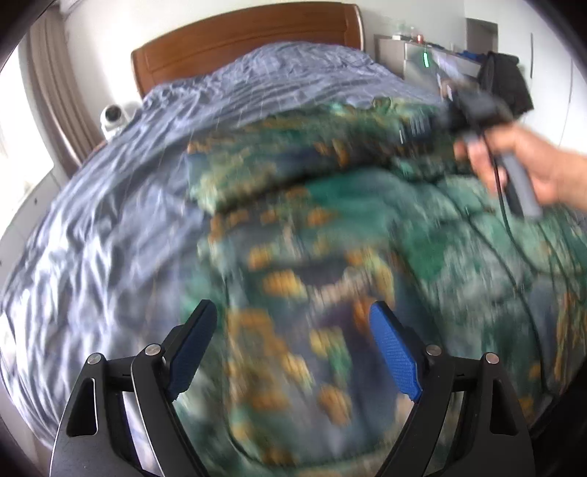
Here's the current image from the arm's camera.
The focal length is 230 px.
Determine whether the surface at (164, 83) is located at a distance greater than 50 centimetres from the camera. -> yes
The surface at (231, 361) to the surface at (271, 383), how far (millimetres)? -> roughly 29 millimetres
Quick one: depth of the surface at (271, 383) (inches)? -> Approximately 4.4 inches.
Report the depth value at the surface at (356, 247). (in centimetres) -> 16.8 centimetres.
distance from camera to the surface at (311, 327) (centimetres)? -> Roughly 13.3 centimetres from the viewpoint.
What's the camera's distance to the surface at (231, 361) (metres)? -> Around 0.123 metres.
